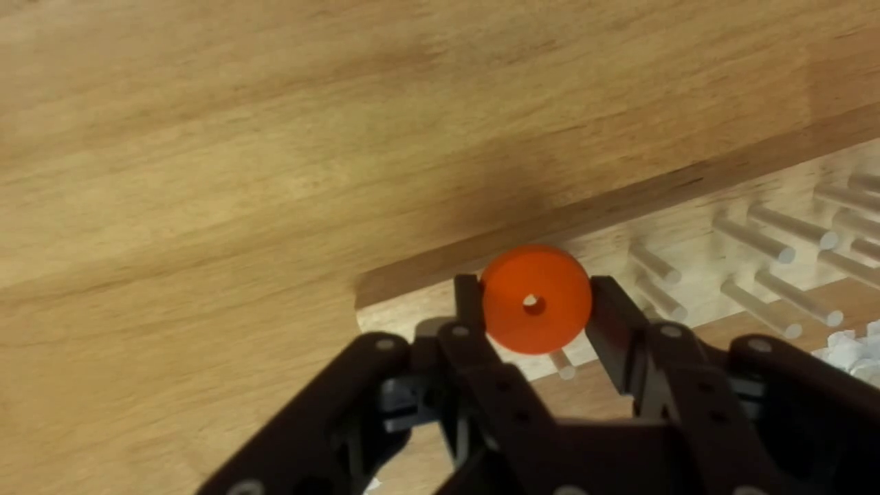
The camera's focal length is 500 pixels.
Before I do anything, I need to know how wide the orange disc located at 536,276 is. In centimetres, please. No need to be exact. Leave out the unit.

4

